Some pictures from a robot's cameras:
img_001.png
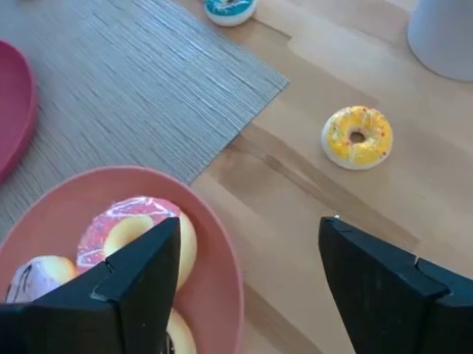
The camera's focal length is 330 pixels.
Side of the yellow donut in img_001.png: right.
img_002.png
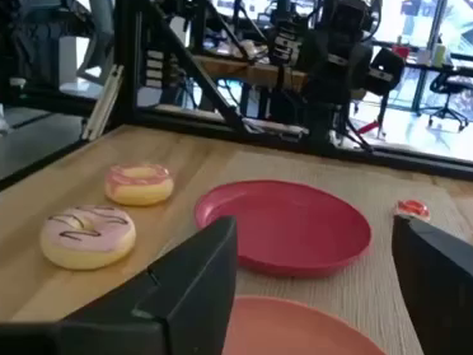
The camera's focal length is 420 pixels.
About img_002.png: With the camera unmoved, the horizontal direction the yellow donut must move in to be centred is right.
